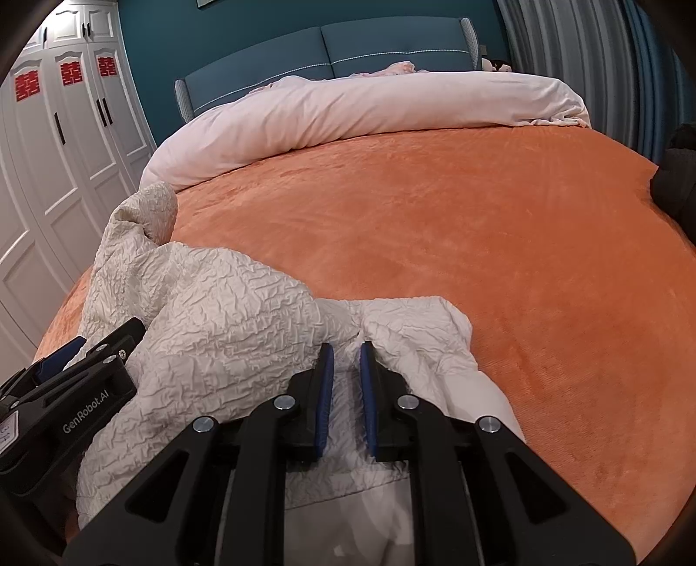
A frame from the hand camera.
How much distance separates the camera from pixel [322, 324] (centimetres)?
12.7 cm
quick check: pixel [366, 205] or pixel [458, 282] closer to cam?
Pixel [458, 282]
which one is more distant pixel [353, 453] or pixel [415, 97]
Pixel [415, 97]
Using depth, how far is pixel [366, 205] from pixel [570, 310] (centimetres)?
25.0 cm
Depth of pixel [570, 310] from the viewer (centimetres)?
14.1 cm
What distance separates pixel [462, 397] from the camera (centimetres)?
9.8 cm
